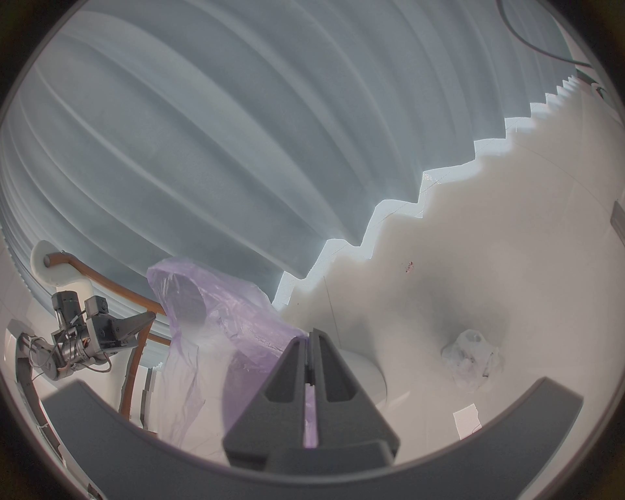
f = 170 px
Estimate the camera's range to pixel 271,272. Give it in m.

about 0.612m

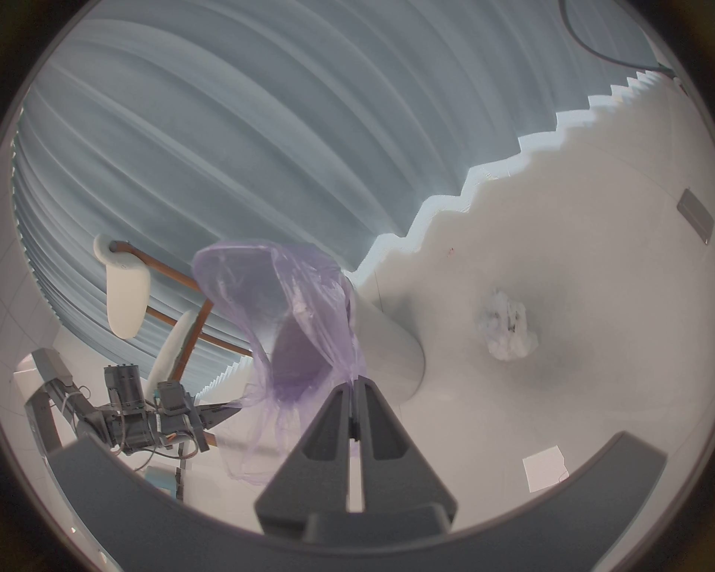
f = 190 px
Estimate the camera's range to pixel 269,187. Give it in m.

about 0.461m

